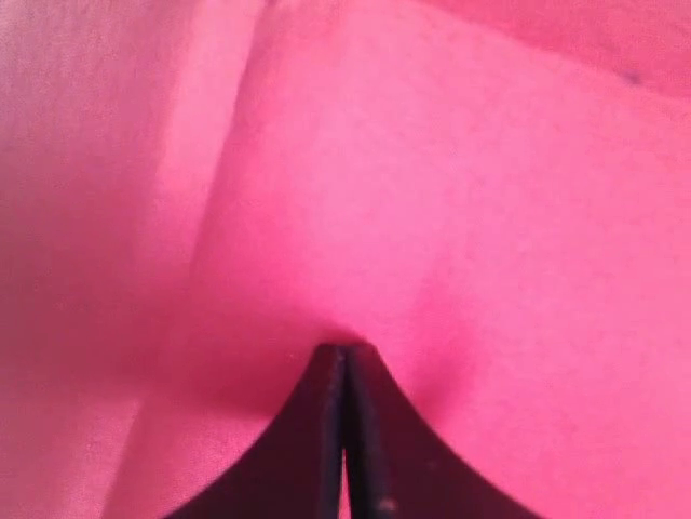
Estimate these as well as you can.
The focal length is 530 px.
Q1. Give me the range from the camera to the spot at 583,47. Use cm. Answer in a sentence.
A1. The camera depth at the spot at 583,47 is 10.3 cm.

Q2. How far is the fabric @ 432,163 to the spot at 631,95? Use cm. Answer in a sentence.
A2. The estimated distance from the spot at 631,95 to the fabric @ 432,163 is 4.0 cm.

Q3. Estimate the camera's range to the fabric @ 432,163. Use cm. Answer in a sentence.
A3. Relative to the camera, the fabric @ 432,163 sits at a depth of 10.8 cm.

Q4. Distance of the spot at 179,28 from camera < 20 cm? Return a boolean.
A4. True

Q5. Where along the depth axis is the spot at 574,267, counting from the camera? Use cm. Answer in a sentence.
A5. The depth of the spot at 574,267 is 11.0 cm.

